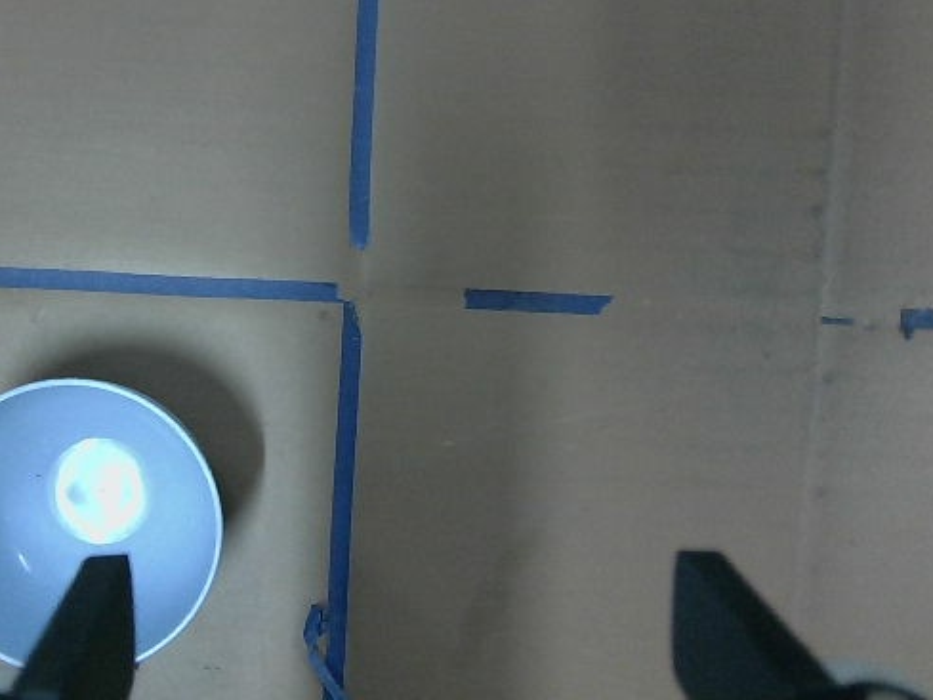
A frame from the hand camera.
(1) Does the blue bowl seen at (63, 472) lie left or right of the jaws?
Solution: left
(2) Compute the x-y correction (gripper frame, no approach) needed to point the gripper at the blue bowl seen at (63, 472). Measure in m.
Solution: 0.152 m left, 0.088 m down
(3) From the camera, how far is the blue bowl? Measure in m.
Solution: 0.448 m
